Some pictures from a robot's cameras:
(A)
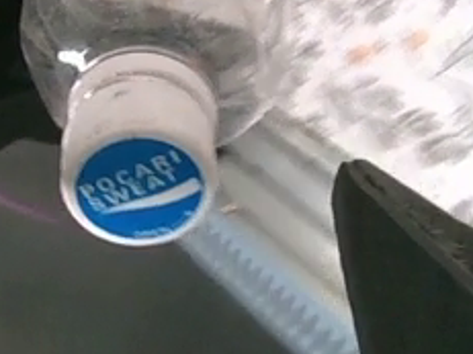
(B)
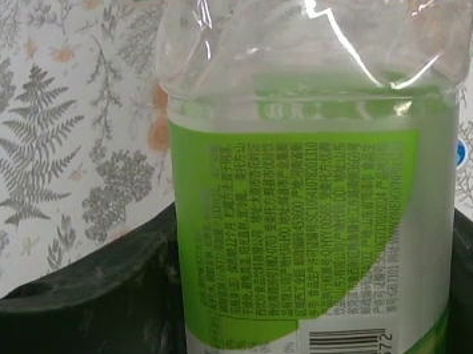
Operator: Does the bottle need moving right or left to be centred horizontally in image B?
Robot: left
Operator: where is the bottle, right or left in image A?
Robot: left
